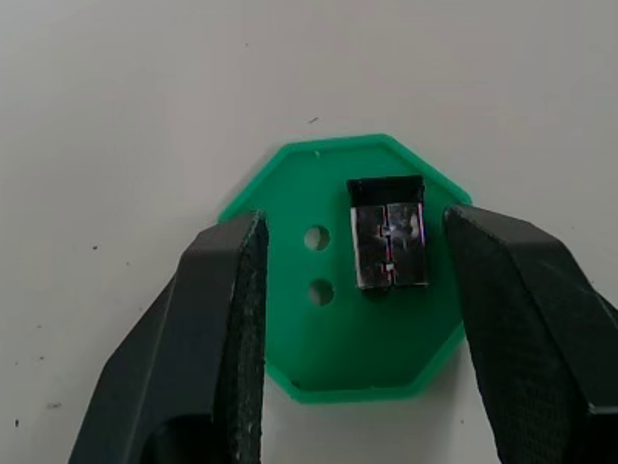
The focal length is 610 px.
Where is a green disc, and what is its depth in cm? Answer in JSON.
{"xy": [323, 330], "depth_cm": 10.6}
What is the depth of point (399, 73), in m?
0.13
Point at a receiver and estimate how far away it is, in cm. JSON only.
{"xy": [391, 237], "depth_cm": 10.8}
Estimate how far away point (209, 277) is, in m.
0.07
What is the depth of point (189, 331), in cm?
6.6
